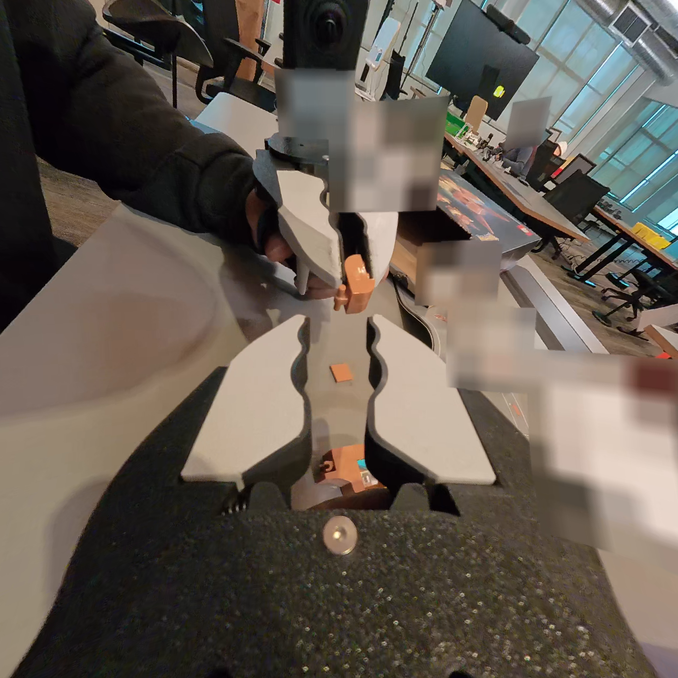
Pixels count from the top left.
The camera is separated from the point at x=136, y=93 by 0.25 meters.
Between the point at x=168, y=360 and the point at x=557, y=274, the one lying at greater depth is the point at x=557, y=274.
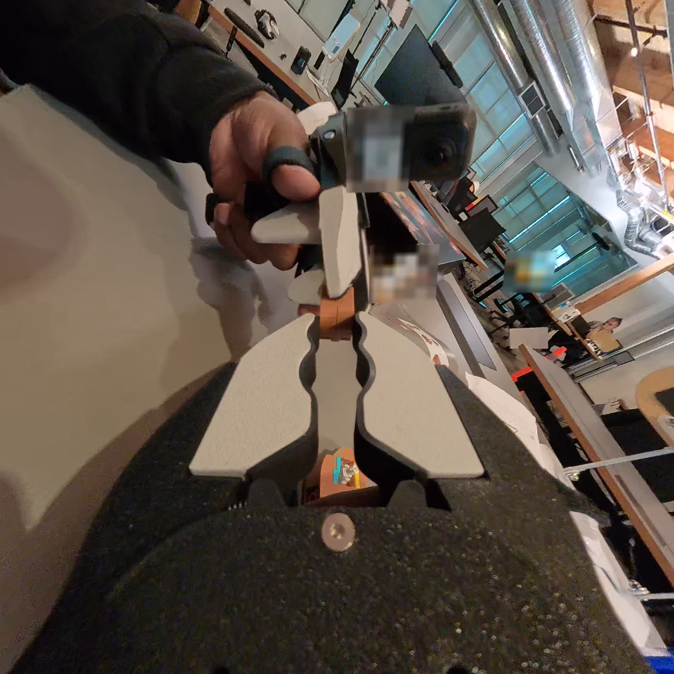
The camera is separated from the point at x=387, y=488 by 0.07 meters.
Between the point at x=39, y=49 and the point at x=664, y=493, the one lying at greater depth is the point at x=664, y=493.
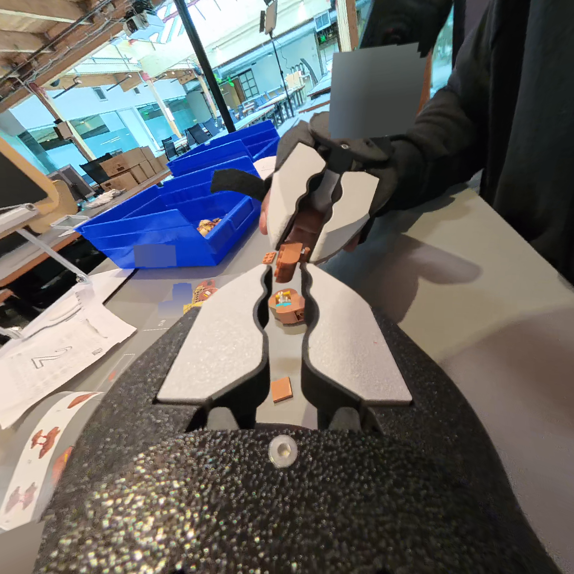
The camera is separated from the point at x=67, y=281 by 1.78 meters.
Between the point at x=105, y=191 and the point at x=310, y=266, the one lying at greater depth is the point at x=105, y=191.
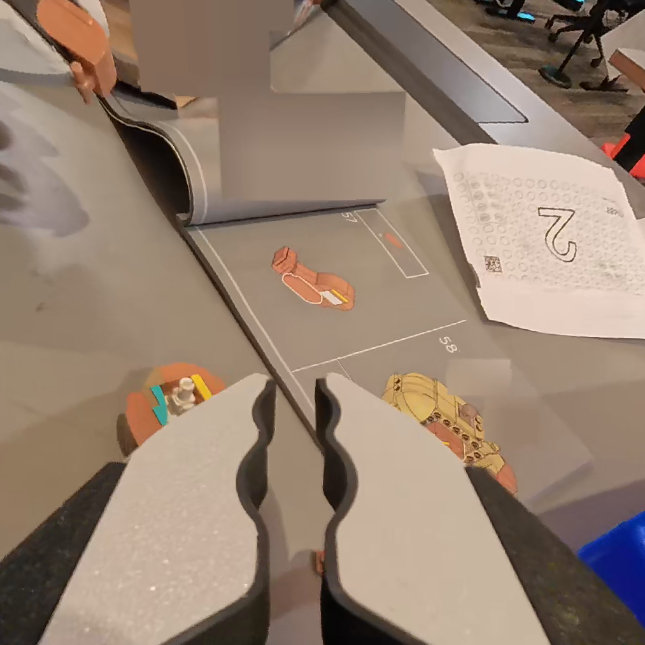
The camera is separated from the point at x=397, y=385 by 0.23 meters.
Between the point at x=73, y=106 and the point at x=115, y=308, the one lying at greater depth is the point at x=73, y=106.
